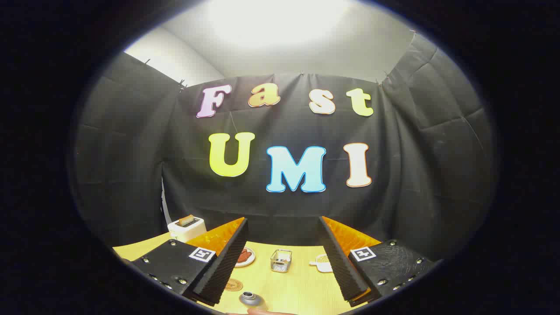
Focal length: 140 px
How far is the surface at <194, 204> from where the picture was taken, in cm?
81.2 centimeters or so.
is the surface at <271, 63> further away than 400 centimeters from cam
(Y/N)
N
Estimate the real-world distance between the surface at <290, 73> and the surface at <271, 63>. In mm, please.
It comes to 1387 millimeters.
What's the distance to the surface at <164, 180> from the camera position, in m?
It's 0.855 meters away.
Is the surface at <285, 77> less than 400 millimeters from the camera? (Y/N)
N
